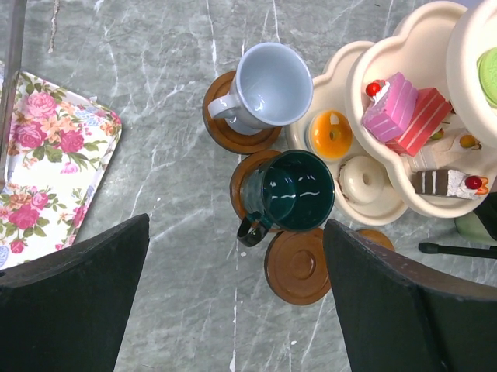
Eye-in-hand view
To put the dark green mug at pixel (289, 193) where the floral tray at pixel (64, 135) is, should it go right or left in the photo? left
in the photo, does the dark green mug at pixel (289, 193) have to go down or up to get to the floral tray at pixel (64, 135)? up
